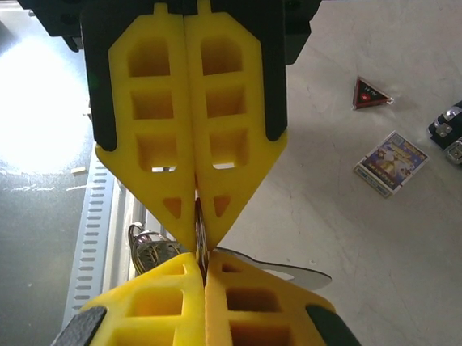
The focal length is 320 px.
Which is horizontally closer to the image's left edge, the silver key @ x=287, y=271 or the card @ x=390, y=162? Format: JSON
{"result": "the silver key"}

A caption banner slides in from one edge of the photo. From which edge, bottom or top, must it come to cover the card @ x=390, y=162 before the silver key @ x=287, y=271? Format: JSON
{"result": "top"}

